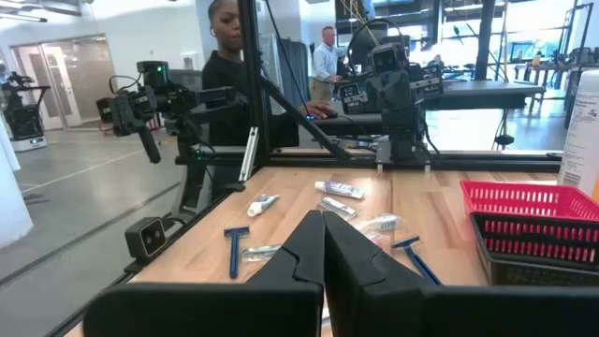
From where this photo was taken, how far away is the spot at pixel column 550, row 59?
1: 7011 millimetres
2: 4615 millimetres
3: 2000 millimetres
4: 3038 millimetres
4: 3038 millimetres
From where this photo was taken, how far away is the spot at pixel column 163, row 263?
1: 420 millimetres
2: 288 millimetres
1: 420 millimetres
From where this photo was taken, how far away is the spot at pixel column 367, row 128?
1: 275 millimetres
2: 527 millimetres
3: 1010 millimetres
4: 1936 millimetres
3: 1010 millimetres
